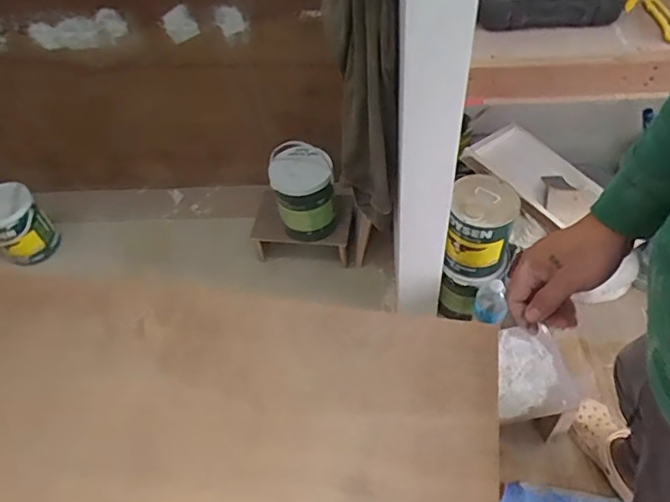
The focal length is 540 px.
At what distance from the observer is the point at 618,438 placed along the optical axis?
1.21 metres

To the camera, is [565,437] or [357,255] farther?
[357,255]

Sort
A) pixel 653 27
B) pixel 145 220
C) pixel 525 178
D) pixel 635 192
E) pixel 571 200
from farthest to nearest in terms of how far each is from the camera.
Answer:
1. pixel 145 220
2. pixel 525 178
3. pixel 571 200
4. pixel 653 27
5. pixel 635 192

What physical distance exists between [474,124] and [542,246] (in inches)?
38.71

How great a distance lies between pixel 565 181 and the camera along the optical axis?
154.8 centimetres

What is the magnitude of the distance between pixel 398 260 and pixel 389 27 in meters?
0.54

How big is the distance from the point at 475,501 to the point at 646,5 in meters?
0.92

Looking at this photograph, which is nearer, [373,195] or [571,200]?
[373,195]

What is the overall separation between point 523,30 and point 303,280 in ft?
3.30

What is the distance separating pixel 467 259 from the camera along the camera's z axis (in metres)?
1.31

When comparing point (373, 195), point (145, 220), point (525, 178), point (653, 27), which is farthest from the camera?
point (145, 220)

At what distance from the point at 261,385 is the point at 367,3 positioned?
672mm

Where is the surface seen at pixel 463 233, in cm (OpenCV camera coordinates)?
(29.7, -4.2, 123.8)

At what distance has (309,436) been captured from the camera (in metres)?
0.64

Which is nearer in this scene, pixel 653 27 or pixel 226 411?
pixel 226 411

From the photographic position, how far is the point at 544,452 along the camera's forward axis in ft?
4.20

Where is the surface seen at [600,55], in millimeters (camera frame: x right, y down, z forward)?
(473, -349, 947)

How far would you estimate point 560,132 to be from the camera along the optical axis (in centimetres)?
154.4

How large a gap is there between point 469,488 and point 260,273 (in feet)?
3.80

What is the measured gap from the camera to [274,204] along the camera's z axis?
1.62 meters

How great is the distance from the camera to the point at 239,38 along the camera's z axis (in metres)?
1.48

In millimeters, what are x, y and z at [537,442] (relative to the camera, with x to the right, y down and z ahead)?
(488, 460, 1290)

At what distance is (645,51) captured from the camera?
0.92 m
